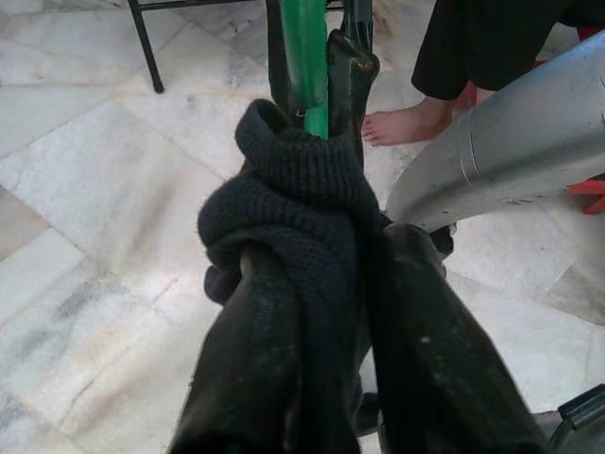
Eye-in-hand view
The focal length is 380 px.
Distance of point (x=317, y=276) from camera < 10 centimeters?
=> Yes.
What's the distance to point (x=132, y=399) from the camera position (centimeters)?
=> 74.3 centimeters.
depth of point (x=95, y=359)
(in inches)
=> 30.0 inches.
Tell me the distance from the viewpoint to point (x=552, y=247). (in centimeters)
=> 87.7 centimeters.
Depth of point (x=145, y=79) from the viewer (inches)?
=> 37.9 inches.
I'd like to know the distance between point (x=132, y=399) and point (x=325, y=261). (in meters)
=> 0.821 meters.
